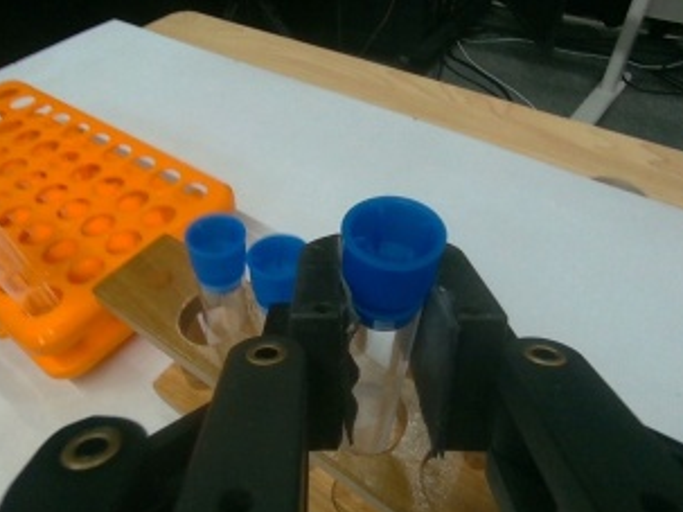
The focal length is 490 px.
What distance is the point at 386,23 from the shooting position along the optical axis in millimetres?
1484

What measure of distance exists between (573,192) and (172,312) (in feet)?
0.88

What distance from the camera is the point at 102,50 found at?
500 mm

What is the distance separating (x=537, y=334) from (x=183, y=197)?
7.96 inches

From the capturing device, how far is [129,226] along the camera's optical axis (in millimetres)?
246

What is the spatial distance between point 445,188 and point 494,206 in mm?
34

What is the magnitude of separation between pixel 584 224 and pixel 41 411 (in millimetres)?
315

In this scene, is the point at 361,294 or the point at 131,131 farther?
the point at 131,131

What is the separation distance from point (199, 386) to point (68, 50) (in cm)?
45.9

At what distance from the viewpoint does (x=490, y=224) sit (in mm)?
305

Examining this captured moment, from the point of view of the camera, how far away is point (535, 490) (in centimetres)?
6.6

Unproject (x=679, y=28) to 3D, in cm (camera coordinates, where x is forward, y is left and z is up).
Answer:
(170.4, -116.7, 78.6)

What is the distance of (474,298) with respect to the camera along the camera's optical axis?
3.05 inches

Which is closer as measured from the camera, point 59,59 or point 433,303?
point 433,303

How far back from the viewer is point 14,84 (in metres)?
0.36

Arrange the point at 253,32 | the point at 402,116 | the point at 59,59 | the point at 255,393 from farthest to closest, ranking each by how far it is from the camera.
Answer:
the point at 253,32 > the point at 59,59 > the point at 402,116 > the point at 255,393

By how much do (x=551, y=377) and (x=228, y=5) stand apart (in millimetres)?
1661

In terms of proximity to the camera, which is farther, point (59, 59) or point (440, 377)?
point (59, 59)

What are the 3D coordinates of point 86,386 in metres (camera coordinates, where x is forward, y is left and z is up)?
(0.239, 0.126, -0.065)

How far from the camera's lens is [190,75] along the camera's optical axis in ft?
1.50

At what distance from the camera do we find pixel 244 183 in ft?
1.12

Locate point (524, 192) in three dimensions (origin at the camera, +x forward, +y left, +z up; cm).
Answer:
(32.4, -12.0, 4.1)

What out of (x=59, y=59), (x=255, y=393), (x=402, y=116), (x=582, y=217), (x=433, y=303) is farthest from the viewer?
(x=59, y=59)
